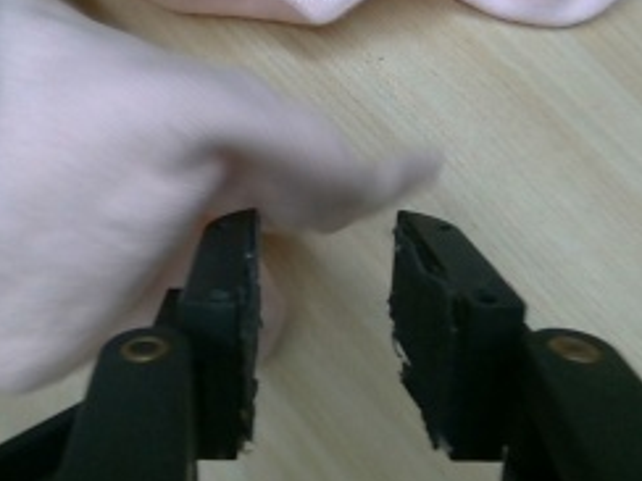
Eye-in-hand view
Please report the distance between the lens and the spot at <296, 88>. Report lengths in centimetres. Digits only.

17

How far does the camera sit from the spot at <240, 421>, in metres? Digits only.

0.08

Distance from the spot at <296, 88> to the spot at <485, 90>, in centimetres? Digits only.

6

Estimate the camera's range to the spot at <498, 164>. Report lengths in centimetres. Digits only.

17

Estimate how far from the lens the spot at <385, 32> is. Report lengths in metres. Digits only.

0.17

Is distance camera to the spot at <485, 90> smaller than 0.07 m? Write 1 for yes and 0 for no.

0

